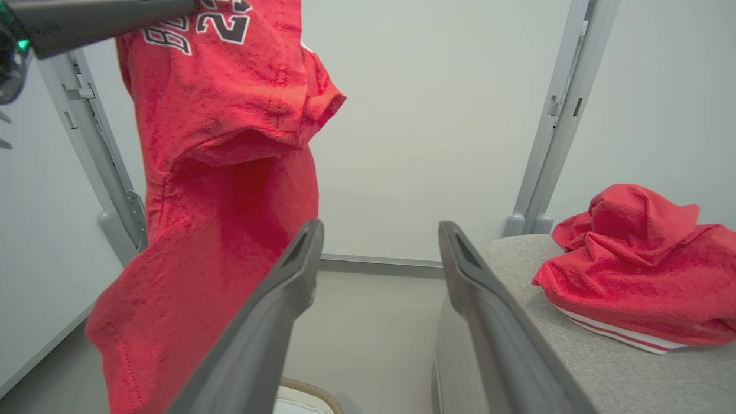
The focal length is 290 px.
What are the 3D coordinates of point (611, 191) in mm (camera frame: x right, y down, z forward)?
(246, -16, 283)

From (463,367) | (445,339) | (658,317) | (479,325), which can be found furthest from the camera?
(445,339)

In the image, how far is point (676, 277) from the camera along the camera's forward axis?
0.227 m

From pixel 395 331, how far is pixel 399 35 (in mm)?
623

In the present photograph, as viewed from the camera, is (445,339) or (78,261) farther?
(78,261)

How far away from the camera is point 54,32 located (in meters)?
0.121

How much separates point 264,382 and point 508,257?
0.384 m

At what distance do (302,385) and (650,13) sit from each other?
85.0cm

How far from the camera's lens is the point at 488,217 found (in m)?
0.695

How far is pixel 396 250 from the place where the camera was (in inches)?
30.14

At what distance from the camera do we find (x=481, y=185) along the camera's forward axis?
658 mm

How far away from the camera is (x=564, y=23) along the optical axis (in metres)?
0.501

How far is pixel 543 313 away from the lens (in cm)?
29.3

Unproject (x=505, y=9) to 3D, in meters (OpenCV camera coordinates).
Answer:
(0.245, -0.351, 0.497)

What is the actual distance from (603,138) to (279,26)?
68.4 centimetres

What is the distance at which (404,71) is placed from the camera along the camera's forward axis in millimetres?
560

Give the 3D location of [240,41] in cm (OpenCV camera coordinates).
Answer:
(-7.2, -9.4, 16.1)

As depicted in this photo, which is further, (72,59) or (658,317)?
(72,59)

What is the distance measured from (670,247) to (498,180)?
0.430 metres

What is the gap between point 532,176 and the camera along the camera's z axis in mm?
639

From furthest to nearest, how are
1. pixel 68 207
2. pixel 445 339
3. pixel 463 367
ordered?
pixel 68 207 > pixel 445 339 > pixel 463 367

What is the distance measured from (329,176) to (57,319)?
0.617m

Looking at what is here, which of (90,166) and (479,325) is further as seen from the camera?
(90,166)
